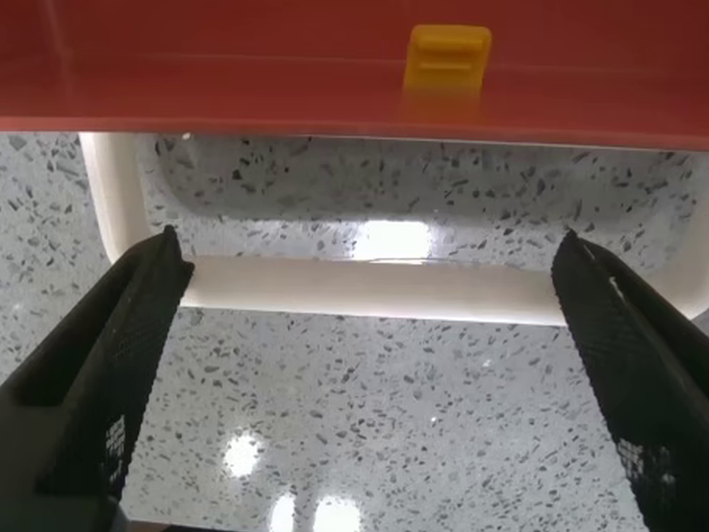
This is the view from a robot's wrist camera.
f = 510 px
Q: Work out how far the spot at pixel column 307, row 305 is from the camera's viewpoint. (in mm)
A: approx. 127 millimeters
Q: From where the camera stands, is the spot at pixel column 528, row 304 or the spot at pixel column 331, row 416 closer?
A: the spot at pixel column 528, row 304
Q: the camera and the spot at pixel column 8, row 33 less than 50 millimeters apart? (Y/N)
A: N
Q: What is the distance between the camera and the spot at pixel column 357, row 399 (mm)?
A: approx. 189 millimeters
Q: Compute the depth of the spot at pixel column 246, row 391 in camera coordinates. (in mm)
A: approx. 188 millimeters
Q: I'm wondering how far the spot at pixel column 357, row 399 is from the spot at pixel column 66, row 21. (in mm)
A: approx. 149 millimeters
